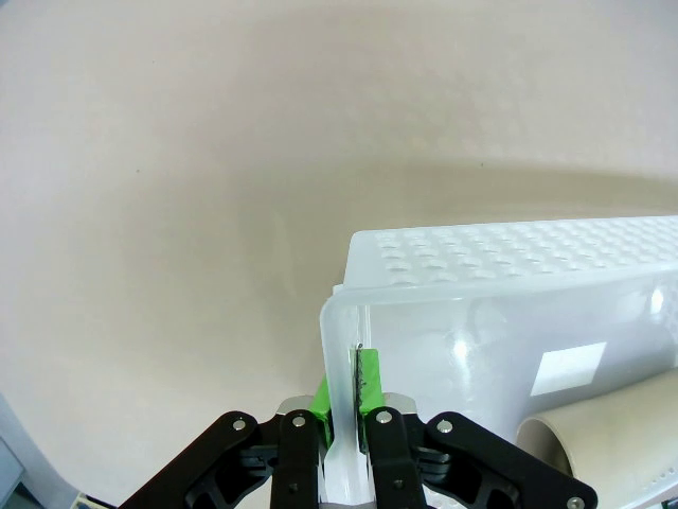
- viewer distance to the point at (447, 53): 155 mm
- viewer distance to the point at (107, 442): 315 mm
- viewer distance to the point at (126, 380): 266 mm
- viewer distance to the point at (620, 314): 194 mm
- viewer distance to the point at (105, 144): 187 mm
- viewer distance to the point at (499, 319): 198 mm
